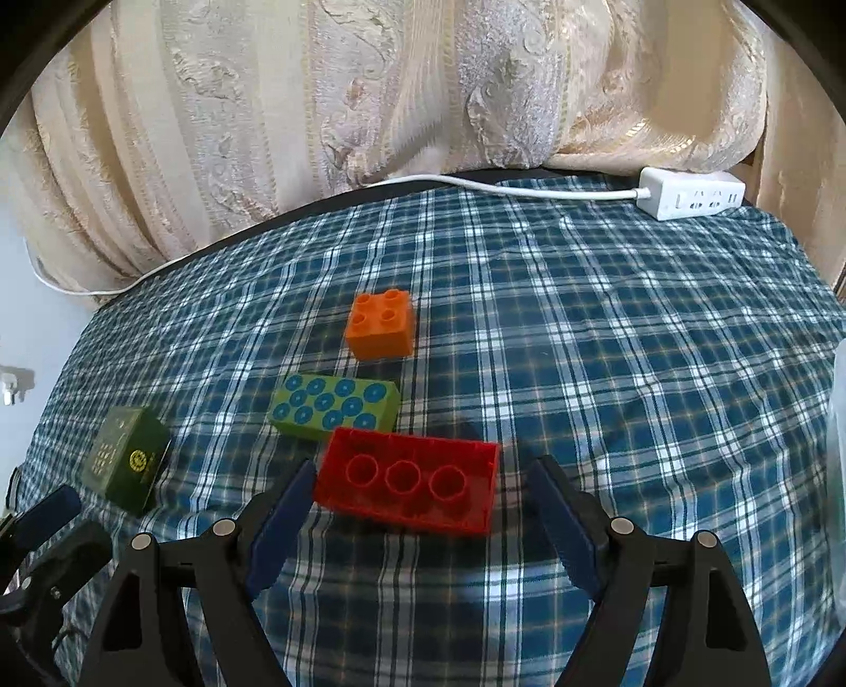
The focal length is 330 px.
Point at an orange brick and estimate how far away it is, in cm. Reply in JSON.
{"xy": [380, 325], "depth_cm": 16.1}
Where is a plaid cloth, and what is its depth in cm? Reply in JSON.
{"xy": [665, 359], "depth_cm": 13.7}
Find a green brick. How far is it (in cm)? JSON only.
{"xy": [310, 404], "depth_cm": 14.4}
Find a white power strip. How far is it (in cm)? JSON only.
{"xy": [677, 194], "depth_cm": 19.5}
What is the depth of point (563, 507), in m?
0.081
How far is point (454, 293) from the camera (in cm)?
19.4
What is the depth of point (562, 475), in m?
0.092
